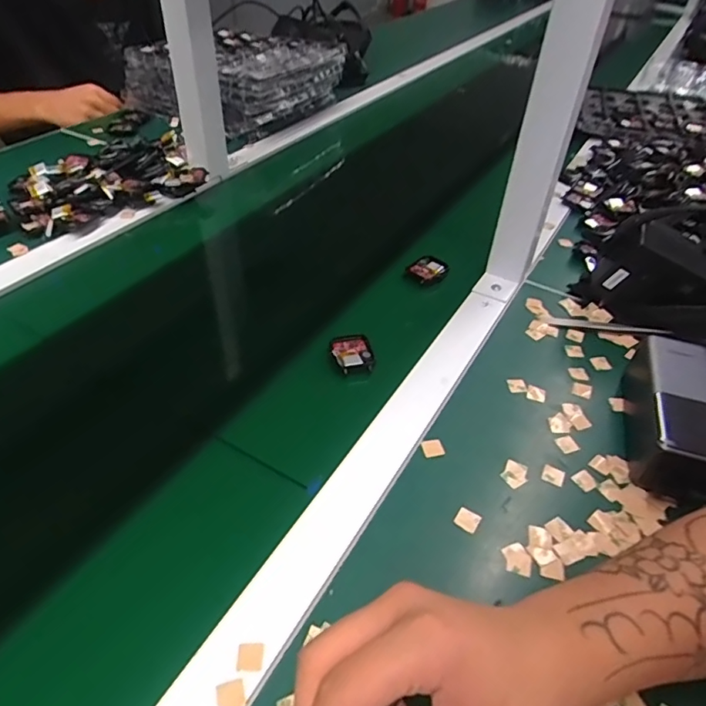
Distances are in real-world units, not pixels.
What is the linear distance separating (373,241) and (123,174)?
0.352 metres

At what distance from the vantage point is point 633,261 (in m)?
0.511

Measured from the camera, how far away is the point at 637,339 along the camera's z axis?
1.718ft

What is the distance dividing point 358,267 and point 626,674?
627mm

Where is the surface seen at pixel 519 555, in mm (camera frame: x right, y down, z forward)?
(111, 135, 353)

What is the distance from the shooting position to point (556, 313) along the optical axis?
1.861ft

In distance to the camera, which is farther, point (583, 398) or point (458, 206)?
point (458, 206)

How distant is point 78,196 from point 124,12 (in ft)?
2.424

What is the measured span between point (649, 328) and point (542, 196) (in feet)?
0.558

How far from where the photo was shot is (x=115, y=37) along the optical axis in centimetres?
116.7

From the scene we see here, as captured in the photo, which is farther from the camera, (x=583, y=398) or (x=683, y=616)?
(x=583, y=398)

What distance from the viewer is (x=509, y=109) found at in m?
0.535

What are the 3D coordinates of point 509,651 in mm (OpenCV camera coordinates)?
(68, 129, 230)

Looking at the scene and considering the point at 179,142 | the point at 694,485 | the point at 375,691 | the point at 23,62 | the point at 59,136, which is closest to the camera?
the point at 375,691

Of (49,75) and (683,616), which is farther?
(49,75)

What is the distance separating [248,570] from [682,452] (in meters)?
0.326

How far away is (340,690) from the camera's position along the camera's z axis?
0.204 meters

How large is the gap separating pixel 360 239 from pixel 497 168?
275mm

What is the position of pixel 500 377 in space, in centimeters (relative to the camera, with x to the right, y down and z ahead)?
(13.5, 2.2, 48.4)

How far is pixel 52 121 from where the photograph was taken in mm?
985

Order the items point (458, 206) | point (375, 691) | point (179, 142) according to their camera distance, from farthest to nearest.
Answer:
point (179, 142)
point (458, 206)
point (375, 691)

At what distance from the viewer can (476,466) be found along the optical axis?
40.6 centimetres

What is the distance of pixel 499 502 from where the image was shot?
0.385 m
